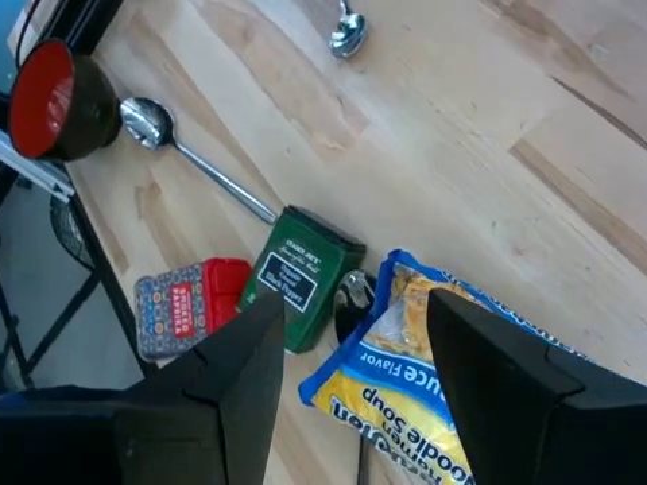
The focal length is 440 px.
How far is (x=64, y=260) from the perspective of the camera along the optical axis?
78.27 inches

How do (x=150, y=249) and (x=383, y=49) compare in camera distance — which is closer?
(x=383, y=49)

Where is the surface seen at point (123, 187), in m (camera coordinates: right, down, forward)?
(-0.198, -0.054, 0.433)

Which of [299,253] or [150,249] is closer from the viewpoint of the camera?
[299,253]

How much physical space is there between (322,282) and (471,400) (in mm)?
193

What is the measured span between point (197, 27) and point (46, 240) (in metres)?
2.077

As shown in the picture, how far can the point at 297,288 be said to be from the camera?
283 millimetres

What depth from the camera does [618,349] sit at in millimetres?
217

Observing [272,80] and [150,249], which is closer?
[272,80]

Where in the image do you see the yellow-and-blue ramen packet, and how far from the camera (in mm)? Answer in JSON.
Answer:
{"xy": [414, 364], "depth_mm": 219}

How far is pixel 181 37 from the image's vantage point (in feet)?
1.339

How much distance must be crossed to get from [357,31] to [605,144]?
173 mm

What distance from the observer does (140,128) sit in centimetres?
39.3

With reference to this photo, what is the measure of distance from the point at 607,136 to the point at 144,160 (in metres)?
0.373

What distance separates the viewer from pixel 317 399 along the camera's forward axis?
259mm

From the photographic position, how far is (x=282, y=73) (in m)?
0.342

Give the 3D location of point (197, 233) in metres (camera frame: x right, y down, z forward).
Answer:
(-0.107, -0.008, 0.374)

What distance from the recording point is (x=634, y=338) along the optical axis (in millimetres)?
214
